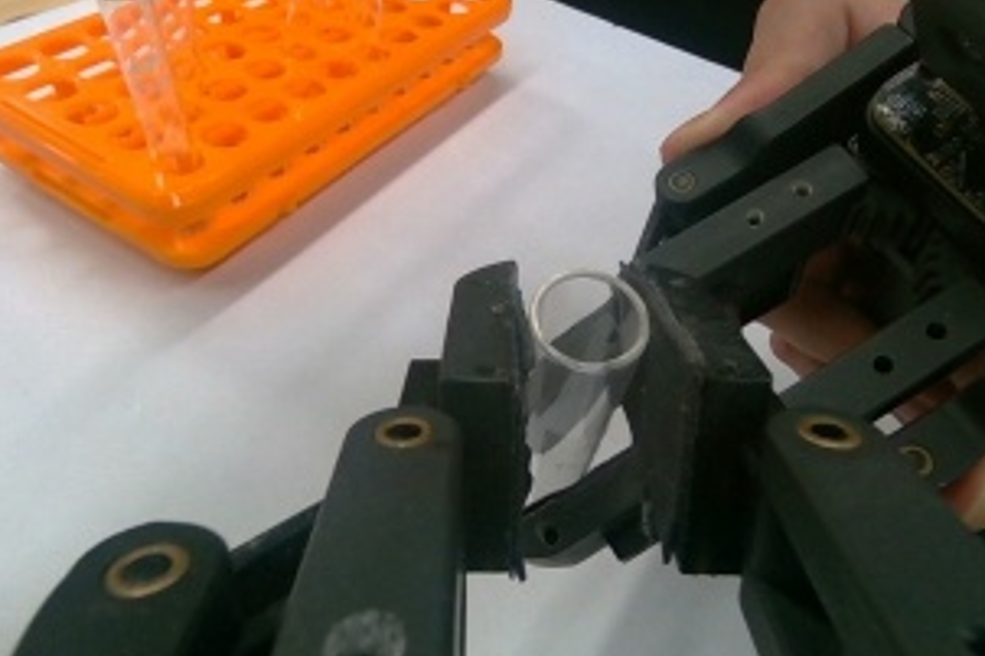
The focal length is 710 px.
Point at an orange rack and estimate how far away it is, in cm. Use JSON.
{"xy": [314, 86], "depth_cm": 30.3}
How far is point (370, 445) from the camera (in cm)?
7.2
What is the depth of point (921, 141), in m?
0.118
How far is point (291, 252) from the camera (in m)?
0.298
